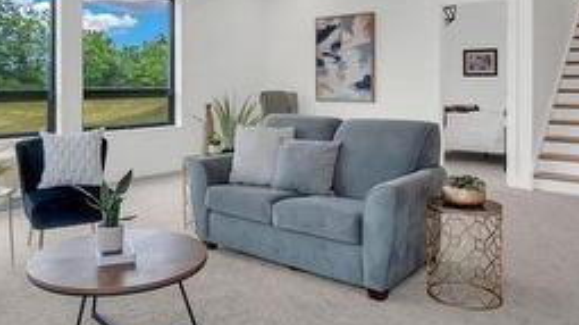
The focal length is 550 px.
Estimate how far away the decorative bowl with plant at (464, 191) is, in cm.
285.7
